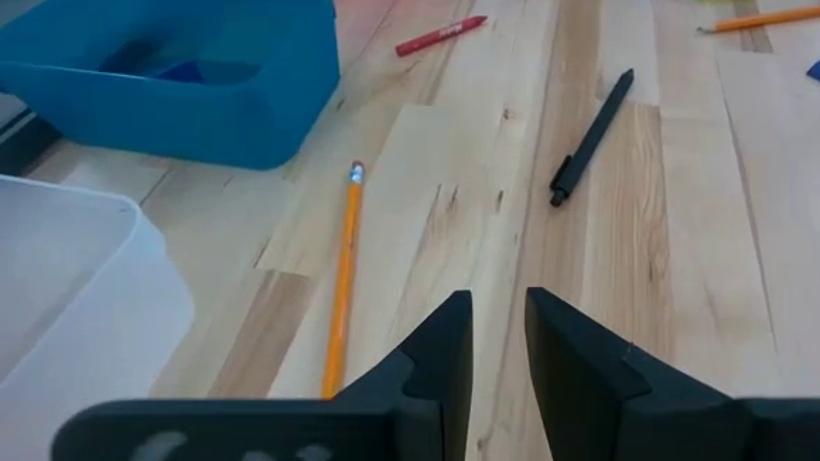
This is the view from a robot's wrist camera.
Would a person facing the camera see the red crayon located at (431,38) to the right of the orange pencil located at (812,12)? Yes.
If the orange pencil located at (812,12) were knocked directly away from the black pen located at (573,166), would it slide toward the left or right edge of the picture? Right.
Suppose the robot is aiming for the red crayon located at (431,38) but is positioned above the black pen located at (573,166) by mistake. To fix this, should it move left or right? Left.
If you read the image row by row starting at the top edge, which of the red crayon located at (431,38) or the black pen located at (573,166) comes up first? The red crayon.
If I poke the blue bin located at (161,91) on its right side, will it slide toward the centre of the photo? No.
